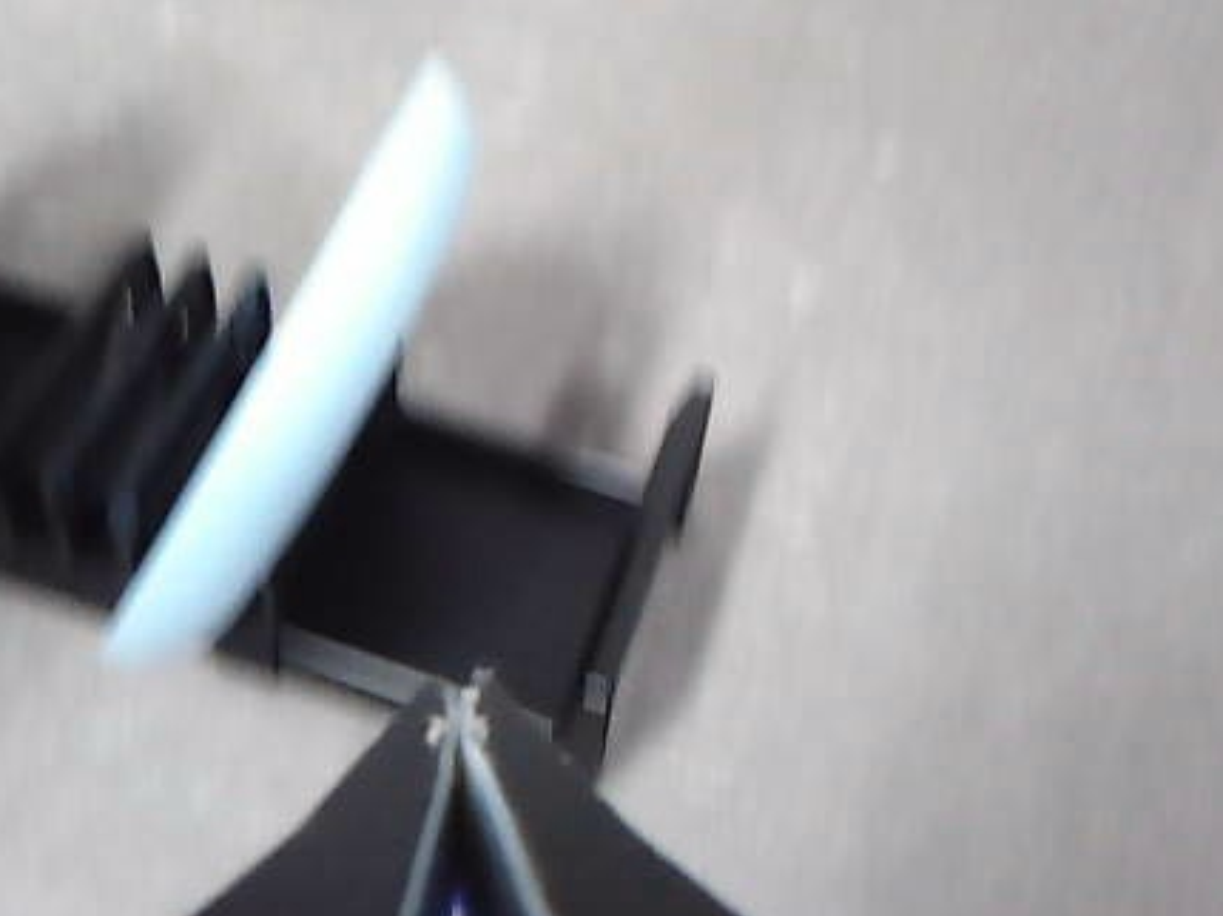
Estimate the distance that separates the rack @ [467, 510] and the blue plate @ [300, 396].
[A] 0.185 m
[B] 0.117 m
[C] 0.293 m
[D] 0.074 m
A
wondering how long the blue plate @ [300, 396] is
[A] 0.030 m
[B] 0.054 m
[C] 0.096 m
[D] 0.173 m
D
